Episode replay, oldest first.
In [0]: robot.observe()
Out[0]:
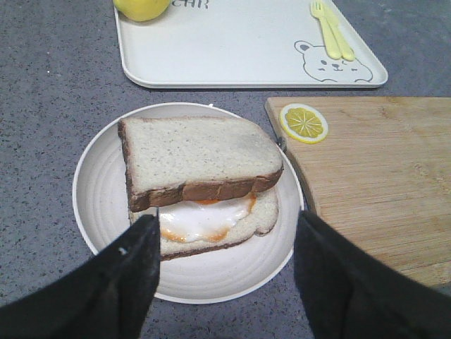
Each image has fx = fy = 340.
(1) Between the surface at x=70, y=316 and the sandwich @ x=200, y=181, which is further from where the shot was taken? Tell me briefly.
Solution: The sandwich @ x=200, y=181.
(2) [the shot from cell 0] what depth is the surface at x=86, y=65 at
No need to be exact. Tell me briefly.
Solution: 0.40 m.
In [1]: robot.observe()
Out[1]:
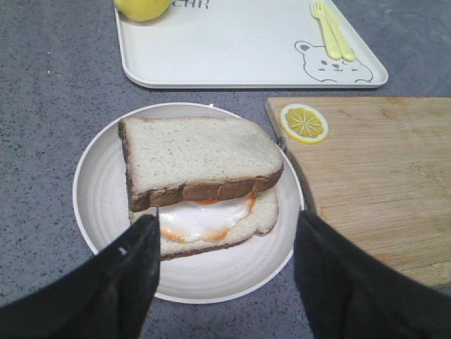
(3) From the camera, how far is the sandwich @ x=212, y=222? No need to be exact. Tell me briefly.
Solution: Close to 0.29 m.
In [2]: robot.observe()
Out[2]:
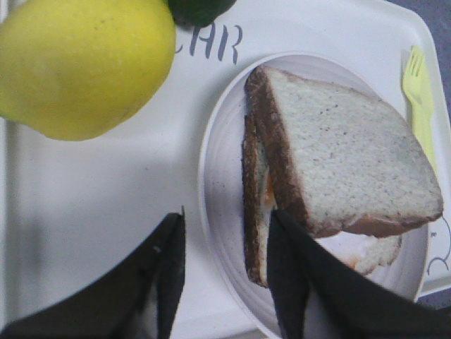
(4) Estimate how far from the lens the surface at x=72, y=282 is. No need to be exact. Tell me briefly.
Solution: About 0.17 m.
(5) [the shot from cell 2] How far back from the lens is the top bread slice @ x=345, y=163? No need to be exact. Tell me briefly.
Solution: It's about 0.21 m away.
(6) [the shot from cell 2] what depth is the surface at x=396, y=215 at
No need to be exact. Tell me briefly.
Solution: It's 0.21 m away.
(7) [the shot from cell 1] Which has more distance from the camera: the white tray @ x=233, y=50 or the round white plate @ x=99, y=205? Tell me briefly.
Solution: The white tray is the more distant one.
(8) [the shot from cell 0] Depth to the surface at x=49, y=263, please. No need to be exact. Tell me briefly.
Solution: 0.26 m, roughly.
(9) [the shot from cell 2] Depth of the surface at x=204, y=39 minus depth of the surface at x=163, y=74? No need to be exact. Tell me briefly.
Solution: 0.07 m, approximately.
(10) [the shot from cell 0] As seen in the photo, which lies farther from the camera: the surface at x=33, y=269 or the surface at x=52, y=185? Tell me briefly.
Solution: The surface at x=52, y=185 is further.
